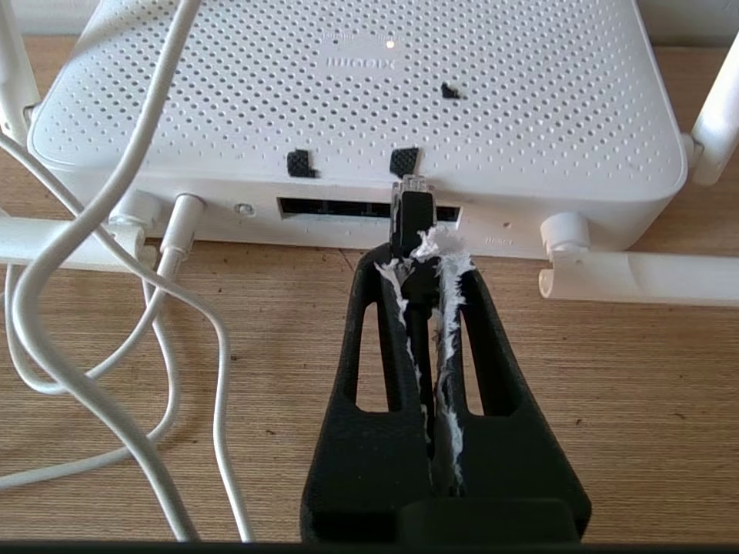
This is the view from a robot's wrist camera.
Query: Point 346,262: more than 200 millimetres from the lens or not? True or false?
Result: false
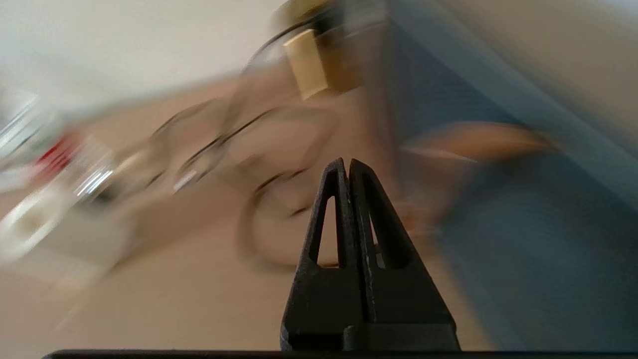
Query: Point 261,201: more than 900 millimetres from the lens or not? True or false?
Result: false
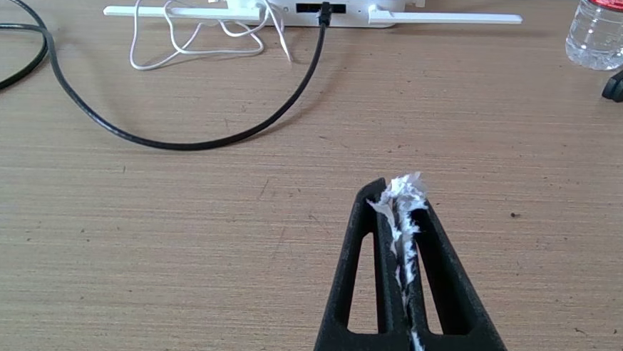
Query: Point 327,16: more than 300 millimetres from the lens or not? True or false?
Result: true
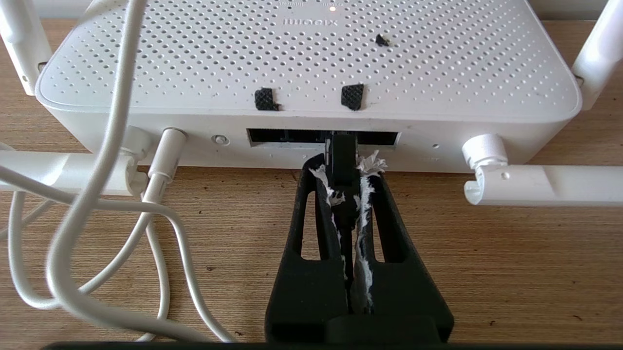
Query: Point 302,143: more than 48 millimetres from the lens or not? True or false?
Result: true
